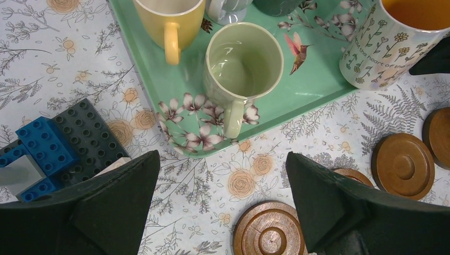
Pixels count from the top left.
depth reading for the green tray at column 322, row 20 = 0.377m.
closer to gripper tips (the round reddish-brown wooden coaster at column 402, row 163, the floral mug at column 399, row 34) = The floral mug.
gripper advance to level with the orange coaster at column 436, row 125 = 0.172m.
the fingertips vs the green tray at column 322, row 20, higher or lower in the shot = Lower.
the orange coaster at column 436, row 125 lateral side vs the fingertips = Right.
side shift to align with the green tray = Right: 0.163m.
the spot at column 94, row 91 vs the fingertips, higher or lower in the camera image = Higher.
